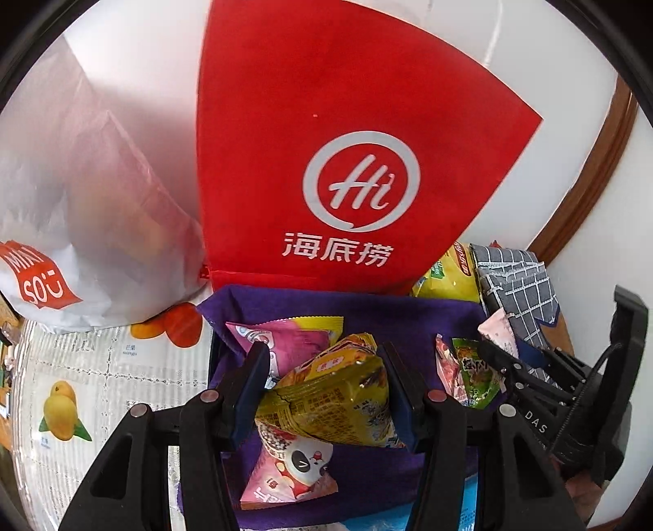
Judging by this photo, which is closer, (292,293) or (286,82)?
(286,82)

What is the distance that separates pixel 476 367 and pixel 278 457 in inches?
9.08

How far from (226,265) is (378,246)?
0.135 meters

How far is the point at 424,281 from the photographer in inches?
11.53

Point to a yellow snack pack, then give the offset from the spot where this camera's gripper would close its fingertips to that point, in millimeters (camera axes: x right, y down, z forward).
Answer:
[330,398], offset (3, 9, -41)

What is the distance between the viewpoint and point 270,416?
9.7cm

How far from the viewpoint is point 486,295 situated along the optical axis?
0.310 m

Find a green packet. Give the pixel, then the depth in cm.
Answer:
(475, 376), 23.2 cm

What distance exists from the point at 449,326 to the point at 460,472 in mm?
282

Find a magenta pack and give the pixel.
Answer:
(281,339)

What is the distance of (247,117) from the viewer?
113 mm

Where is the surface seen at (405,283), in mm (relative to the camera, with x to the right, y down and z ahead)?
(90, 0, 264)

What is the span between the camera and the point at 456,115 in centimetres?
11.6

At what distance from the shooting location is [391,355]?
0.101m

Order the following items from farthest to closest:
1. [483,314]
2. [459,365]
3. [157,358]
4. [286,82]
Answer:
1. [483,314]
2. [459,365]
3. [157,358]
4. [286,82]

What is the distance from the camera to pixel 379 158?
0.480 feet

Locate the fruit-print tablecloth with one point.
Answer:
[102,388]

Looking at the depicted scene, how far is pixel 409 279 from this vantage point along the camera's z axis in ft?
0.855

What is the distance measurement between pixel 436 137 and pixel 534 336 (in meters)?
0.396

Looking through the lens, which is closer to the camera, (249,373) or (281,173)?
(249,373)

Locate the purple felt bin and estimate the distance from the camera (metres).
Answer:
[407,315], 0.280 metres

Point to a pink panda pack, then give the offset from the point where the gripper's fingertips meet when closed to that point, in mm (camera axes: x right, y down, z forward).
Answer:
(294, 470), offset (-17, 83, -5)

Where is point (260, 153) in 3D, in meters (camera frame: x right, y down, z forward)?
(-0.037, -0.079, 0.135)
